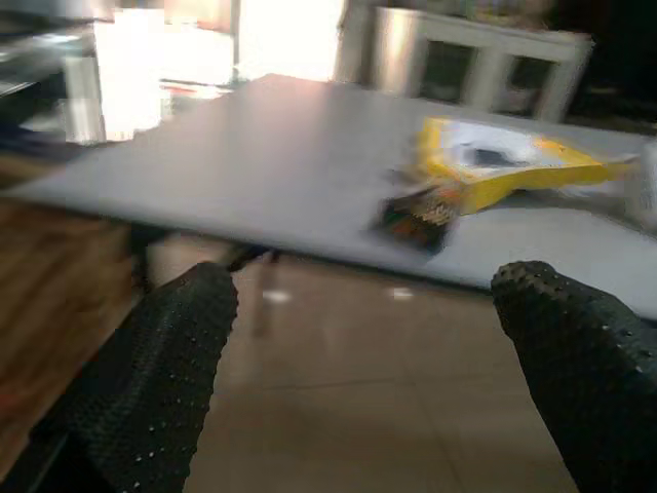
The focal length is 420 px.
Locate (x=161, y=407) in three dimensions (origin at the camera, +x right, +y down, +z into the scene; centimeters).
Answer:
(-2.6, 2.4, 6.3)

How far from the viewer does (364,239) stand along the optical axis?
30.7cm

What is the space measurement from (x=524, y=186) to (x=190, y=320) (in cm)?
38.2

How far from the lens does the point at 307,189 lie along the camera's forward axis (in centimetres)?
36.1

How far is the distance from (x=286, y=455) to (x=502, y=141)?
0.738 metres

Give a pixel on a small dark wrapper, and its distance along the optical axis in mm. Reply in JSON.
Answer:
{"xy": [416, 217], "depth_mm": 309}

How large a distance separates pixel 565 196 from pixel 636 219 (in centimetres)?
6.9

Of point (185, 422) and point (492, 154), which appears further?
point (492, 154)

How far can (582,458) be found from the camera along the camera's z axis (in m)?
0.068

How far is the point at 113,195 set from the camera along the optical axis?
0.302 m

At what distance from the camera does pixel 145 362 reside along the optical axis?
62 mm

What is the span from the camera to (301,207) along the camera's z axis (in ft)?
1.091

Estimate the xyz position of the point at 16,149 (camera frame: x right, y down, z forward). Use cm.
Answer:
(-64.7, -20.4, 84.4)

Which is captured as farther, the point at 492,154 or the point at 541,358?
the point at 492,154

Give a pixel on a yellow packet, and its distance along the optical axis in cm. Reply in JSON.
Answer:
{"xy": [493, 163], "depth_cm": 42.0}

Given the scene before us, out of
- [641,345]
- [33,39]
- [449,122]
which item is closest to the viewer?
[641,345]

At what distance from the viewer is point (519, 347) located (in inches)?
3.48

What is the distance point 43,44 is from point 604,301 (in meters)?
1.055

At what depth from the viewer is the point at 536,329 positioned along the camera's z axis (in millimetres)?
83
